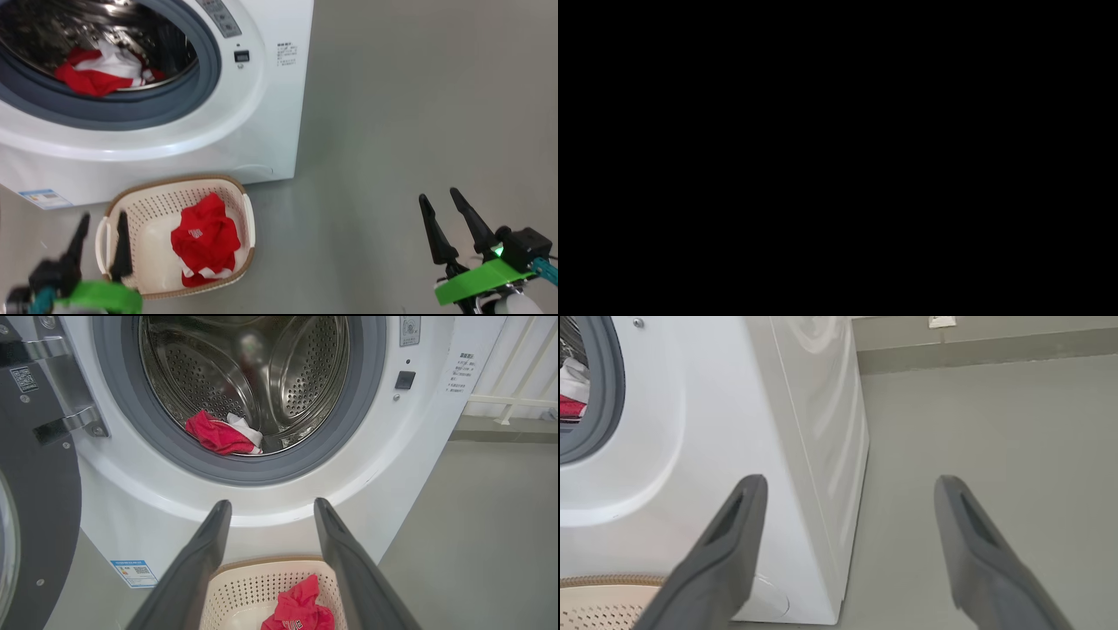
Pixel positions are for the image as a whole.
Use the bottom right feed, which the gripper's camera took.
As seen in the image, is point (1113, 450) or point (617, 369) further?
point (1113, 450)

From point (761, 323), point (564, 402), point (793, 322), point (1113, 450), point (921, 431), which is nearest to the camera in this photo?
point (761, 323)

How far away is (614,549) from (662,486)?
0.488ft

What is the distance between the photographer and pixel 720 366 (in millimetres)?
323

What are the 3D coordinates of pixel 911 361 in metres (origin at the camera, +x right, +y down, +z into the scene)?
(0.181, -0.275, 1.024)

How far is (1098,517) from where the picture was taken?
0.614m

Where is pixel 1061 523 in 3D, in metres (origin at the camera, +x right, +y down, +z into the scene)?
(0.319, 0.072, 0.620)

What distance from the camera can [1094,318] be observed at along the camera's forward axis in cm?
93.8

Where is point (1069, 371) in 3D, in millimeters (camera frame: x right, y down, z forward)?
(507, -222, 904)

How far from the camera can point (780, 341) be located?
1.189 ft

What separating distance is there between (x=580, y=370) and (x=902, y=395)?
652mm

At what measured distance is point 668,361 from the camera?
34.6cm

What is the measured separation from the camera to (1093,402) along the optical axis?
2.660 ft

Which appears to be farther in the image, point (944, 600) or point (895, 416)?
point (895, 416)

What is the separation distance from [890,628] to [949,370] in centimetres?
66.6

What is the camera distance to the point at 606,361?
0.357m

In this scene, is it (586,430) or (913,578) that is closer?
(586,430)

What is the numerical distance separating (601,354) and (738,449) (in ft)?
0.474

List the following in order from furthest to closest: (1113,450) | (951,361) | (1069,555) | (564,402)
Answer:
1. (951,361)
2. (1113,450)
3. (1069,555)
4. (564,402)

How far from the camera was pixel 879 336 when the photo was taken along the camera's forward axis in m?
1.064

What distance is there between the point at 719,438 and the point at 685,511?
0.114 meters

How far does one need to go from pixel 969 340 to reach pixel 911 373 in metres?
0.156

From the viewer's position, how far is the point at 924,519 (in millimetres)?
676
